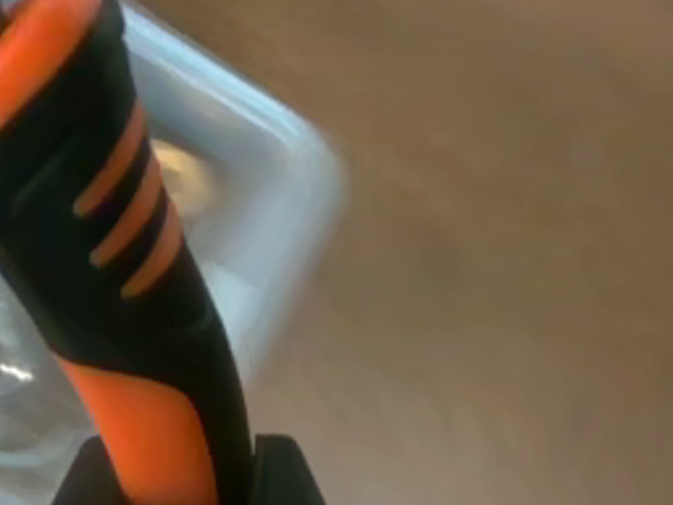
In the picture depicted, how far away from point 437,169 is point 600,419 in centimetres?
12.8

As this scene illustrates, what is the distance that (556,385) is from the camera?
1.296ft

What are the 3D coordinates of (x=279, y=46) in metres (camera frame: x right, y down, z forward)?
(-0.025, -0.088, 0.361)

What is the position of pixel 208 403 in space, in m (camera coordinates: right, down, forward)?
(-0.012, 0.014, 0.079)

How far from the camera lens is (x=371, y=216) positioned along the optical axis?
37.3cm

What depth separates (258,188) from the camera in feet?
1.182

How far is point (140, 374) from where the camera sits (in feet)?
0.246

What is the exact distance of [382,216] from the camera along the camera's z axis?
14.73 inches

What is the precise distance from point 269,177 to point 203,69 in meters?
0.054

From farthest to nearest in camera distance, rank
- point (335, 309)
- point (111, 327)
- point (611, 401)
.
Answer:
1. point (611, 401)
2. point (335, 309)
3. point (111, 327)

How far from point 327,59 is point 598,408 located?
190mm

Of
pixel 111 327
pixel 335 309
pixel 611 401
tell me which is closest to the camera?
pixel 111 327

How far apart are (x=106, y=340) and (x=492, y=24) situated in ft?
1.122

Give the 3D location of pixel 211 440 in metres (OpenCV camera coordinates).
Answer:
(-0.012, 0.017, 0.080)

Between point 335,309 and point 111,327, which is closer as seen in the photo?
point 111,327

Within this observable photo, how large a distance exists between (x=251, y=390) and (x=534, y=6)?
0.685 ft

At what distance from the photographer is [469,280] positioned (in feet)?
1.262

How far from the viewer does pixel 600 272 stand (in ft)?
1.310

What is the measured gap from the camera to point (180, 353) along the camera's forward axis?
0.076 metres

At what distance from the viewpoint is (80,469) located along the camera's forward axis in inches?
3.20

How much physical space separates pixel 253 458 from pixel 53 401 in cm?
27.8

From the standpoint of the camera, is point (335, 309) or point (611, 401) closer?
point (335, 309)
